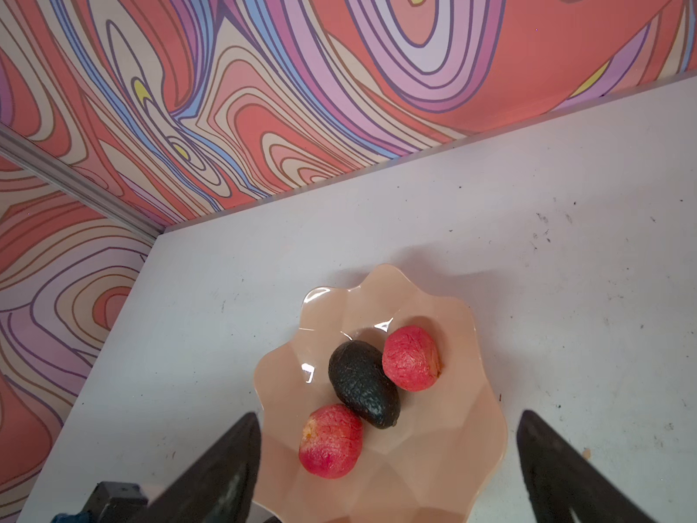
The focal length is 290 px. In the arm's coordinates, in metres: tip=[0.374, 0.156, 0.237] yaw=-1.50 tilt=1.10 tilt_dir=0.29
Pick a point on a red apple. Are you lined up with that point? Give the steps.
Red apple: pixel (332, 433)
Spot straight below the gripper: (470, 451)
Gap right in the image: about -0.116 m
Gap up in the image: about 0.015 m
Image right, in the arm's axes = (cos(yaw), sin(yaw)) = (cos(-1.50), sin(-1.50)) = (0.071, -0.997)
Image up, in the arm's axes = (-sin(yaw), cos(yaw)) = (0.997, 0.071)
Move = gap right * image right + gap up * image up = -0.116 * (0.071, -0.997) + 0.015 * (0.997, 0.071) = (0.007, 0.117) m
Target = tip + move = (0.374, 0.156) + (0.007, 0.117) = (0.381, 0.273) m
Distance to move = sqrt(0.007^2 + 0.117^2) = 0.117 m
Lined up (within 0.02 m)? 0.117 >= 0.02, so no
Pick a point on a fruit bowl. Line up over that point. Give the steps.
Fruit bowl: pixel (419, 476)
Spot straight below the gripper: (470, 451)
Gap right in the image: about -0.051 m
Gap up in the image: about -0.015 m
Image right, in the arm's axes = (cos(yaw), sin(yaw)) = (cos(-1.50), sin(-1.50)) = (0.071, -0.997)
Image up, in the arm's axes = (-sin(yaw), cos(yaw)) = (0.997, 0.071)
Move = gap right * image right + gap up * image up = -0.051 * (0.071, -0.997) + (-0.015) * (0.997, 0.071) = (-0.019, 0.050) m
Target = tip + move = (0.374, 0.156) + (-0.019, 0.050) = (0.355, 0.206) m
Distance to move = sqrt((-0.019)^2 + 0.050^2) = 0.053 m
Lined up already (within 0.02 m)? 0.053 >= 0.02, so no
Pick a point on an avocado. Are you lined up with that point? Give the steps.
Avocado: pixel (367, 391)
Spot straight below the gripper: (470, 451)
Gap right in the image: about -0.087 m
Gap up in the image: about 0.047 m
Image right, in the arm's axes = (cos(yaw), sin(yaw)) = (cos(-1.50), sin(-1.50)) = (0.071, -0.997)
Image up, in the arm's axes = (-sin(yaw), cos(yaw)) = (0.997, 0.071)
Move = gap right * image right + gap up * image up = -0.087 * (0.071, -0.997) + 0.047 * (0.997, 0.071) = (0.041, 0.090) m
Target = tip + move = (0.374, 0.156) + (0.041, 0.090) = (0.415, 0.246) m
Distance to move = sqrt(0.041^2 + 0.090^2) = 0.099 m
Lined up (within 0.02 m)? 0.099 >= 0.02, so no
